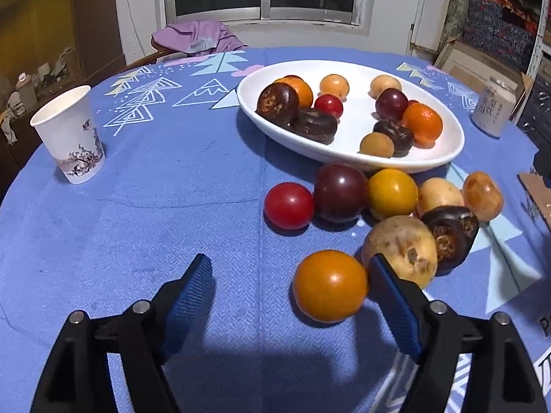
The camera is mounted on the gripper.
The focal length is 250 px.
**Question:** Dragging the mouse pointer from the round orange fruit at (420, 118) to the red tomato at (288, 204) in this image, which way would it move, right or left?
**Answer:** left

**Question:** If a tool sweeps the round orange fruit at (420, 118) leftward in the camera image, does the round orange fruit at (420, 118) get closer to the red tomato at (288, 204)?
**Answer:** yes

